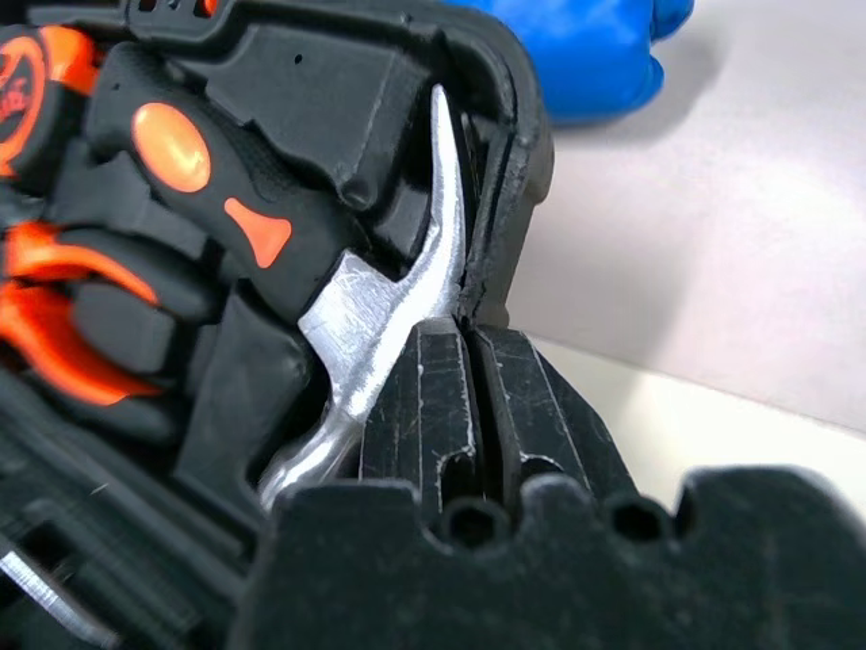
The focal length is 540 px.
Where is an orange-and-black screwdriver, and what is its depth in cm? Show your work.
Pixel: (211, 169)
Endpoints: (180, 213), (252, 133)
Apparent size = √((252 − 180)² + (213 − 133)²) = 108 px
Actual size ≈ 3.0 cm
Distance from the camera = focal length × actual size ÷ apparent size = 540 × 3.0 ÷ 108 = 15.0 cm
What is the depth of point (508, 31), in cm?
12.1
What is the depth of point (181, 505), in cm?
14.4
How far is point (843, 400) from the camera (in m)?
0.14
